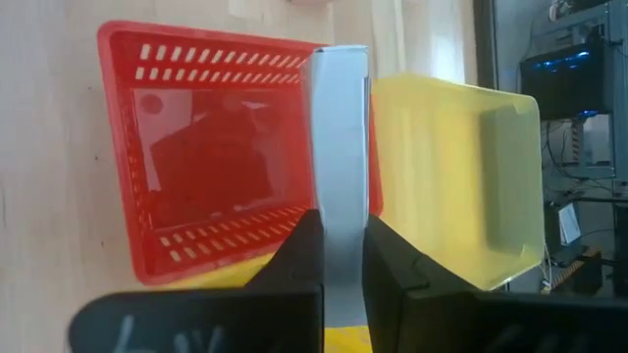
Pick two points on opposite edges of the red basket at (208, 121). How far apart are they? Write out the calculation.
Physical span ≈ 11.6 cm
Edge pixels: (198, 272), (209, 31)
Apparent span = √((209 − 198)² + (272 − 31)²) = 241 px
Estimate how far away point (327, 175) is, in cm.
9.2
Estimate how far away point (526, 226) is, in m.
0.376
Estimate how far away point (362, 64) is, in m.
0.086
